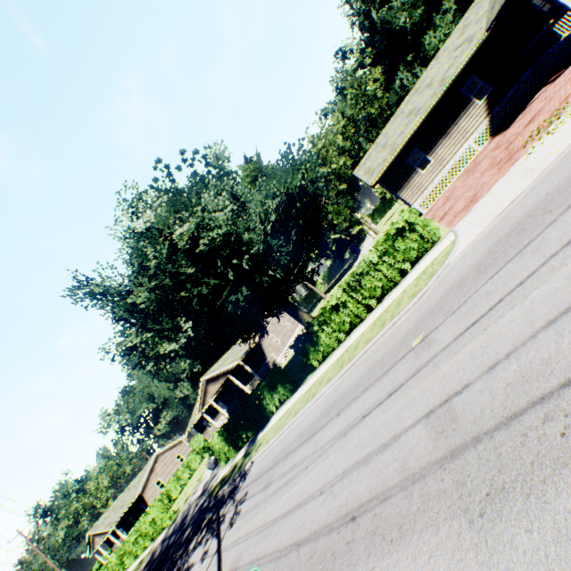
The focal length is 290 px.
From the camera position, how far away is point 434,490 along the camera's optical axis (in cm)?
426

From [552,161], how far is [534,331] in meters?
6.86

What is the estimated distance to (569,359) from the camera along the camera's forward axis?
3.80 meters

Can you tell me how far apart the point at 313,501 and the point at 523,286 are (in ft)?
22.3

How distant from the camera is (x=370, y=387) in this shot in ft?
28.5

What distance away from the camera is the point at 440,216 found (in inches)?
640

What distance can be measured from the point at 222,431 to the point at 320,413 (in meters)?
12.6

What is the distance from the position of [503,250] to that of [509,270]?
1170mm

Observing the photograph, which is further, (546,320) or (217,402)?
(217,402)

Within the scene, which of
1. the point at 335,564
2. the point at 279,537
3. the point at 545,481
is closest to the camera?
the point at 545,481

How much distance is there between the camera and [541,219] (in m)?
6.76

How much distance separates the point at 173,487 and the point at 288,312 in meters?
34.8

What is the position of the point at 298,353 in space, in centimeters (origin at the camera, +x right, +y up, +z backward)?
(77, -404, -1689)

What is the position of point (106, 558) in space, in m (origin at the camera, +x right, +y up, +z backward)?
(-35.20, -53.64, -56.19)

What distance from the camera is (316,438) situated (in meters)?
9.68

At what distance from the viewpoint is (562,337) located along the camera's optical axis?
4.11 metres

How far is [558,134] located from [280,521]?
14.5 m

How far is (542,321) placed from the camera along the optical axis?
4.62 meters

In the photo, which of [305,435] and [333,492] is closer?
[333,492]

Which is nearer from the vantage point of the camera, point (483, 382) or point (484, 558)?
point (484, 558)

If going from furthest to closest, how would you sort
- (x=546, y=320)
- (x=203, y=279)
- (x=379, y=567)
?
(x=203, y=279) > (x=546, y=320) > (x=379, y=567)

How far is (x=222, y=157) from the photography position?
57.3 m

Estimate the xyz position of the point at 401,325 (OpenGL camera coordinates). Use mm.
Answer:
(4072, -1388, -9984)
